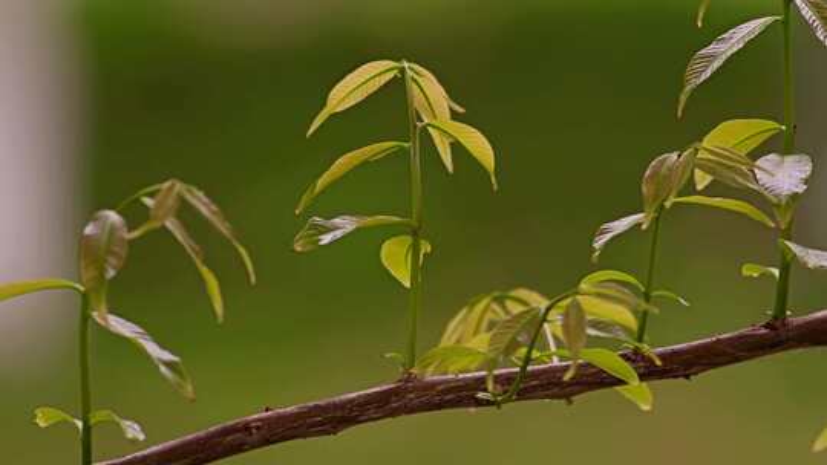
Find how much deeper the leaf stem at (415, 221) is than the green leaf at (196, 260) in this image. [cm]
11.3 cm

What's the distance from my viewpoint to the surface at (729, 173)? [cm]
73.1 cm

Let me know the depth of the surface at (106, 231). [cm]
65.6 cm

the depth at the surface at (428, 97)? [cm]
80.4 cm

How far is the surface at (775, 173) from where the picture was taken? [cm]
74.0 cm

